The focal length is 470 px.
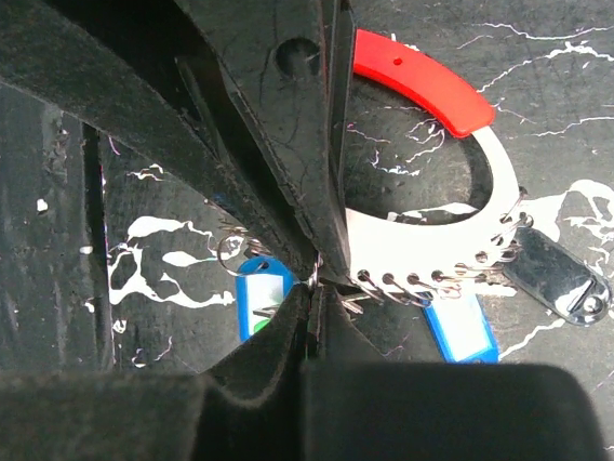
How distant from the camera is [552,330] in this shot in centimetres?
17.8

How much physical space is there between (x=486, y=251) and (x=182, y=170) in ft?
0.33

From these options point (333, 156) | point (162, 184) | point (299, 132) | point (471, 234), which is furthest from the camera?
point (162, 184)

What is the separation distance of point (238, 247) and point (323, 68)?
0.417 feet

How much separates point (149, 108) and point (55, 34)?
0.80 inches

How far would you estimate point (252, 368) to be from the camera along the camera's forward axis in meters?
0.08

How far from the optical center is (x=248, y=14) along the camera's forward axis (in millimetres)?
71

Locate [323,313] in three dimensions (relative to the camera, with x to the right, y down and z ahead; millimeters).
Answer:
(4, 20, 114)

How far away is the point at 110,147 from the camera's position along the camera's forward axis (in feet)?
0.70

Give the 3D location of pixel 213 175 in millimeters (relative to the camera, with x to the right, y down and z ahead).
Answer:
(-20, -12, 104)

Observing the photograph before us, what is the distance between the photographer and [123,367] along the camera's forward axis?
0.709 feet

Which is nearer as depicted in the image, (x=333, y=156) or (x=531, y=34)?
(x=333, y=156)

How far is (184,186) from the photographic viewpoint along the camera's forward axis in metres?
0.21

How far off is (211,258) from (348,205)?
0.06m

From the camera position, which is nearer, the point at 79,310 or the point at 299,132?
the point at 299,132

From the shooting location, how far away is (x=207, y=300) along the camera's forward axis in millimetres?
207

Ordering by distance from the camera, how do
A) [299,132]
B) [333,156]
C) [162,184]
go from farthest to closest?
1. [162,184]
2. [333,156]
3. [299,132]

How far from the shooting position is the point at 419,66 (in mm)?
169

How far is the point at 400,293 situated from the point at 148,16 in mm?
109

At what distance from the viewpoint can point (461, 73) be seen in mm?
181

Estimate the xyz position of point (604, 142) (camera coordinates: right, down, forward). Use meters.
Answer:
(0.114, -0.034, 0.172)

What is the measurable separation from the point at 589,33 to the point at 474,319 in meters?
0.12

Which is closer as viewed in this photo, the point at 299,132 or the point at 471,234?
the point at 299,132
